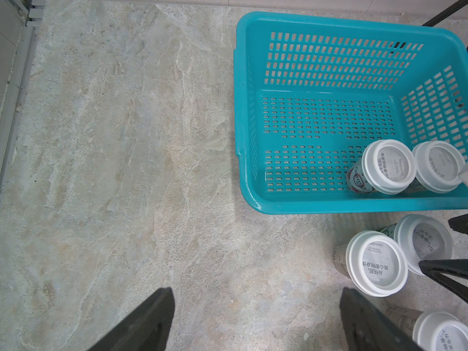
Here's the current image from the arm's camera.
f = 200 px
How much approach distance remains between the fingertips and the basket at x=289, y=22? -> approx. 10.6 in
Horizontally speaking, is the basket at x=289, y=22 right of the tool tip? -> yes
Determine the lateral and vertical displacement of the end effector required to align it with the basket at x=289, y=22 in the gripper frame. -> right: 1.6 in, then up: 5.9 in
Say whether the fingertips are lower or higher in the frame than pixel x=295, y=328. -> higher
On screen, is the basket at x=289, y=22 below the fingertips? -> no
